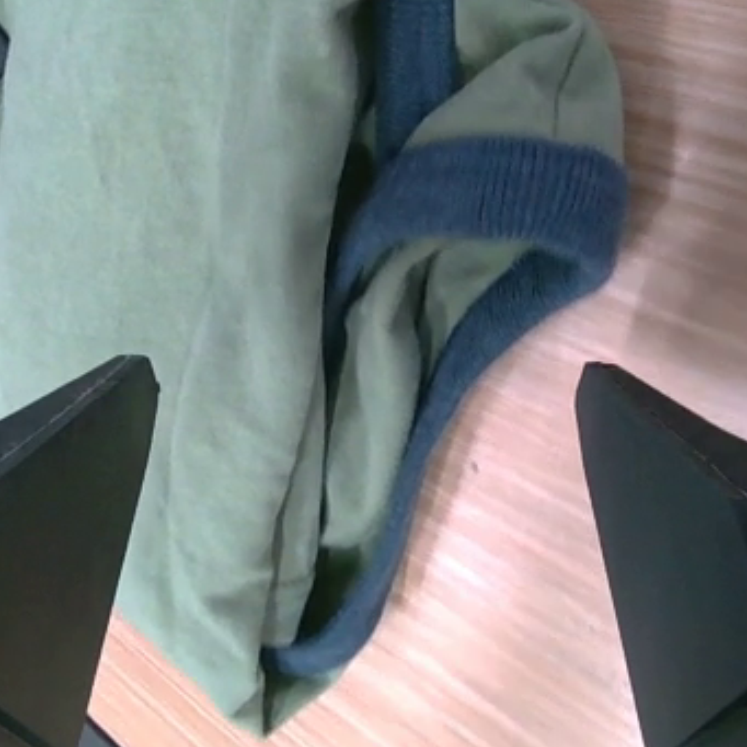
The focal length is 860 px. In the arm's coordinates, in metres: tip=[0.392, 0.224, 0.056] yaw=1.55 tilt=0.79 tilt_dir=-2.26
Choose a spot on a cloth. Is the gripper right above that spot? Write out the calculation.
Cloth: pixel (292, 154)
Where the gripper would land: (442, 323)
Offset right in the picture ≈ -0.015 m
Offset up in the picture ≈ 0.037 m
Picture right, in the arm's axes = (cos(yaw), sin(yaw)) = (cos(1.55), sin(1.55)) = (0.021, 1.000)
Picture up, in the arm's axes = (-sin(yaw), cos(yaw)) = (-1.000, 0.021)
Move = offset right × picture right + offset up × picture up = -0.015 × (0.021, 1.000) + 0.037 × (-1.000, 0.021) = (-0.037, -0.014) m
Target = tip + move = (0.392, 0.224) + (-0.037, -0.014) = (0.355, 0.210) m
Distance to move = √((-0.037)² + (-0.014)²) = 0.040 m
Lined up (within 0.02 m)? 0.040 ≥ 0.02, so no
